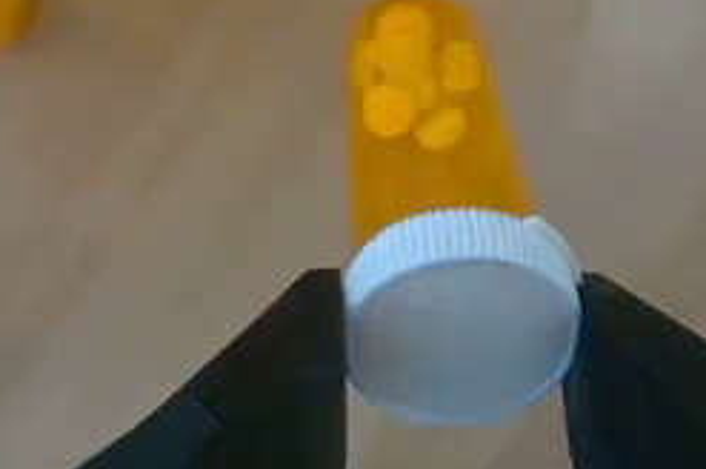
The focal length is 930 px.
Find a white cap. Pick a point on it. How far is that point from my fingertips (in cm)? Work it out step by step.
Where the fingertips would meet: at (456, 313), depth ≈ 11.0 cm
White cap: at (461, 281), depth ≈ 9.6 cm
Ahead = object depth − fingertip depth = 9.6 − 11.0 = -1.4 cm
Right of the fingertips ≈ -0.1 cm
Down from the fingertips ≈ -0.6 cm
Straight-line distance = √(ahead² + right² + down²) = √((-1.4)² + (-0.1)² + (-0.6)²) = 1.5 cm
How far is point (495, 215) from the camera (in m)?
0.099
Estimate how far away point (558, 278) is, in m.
0.096
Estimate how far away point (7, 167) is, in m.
0.182
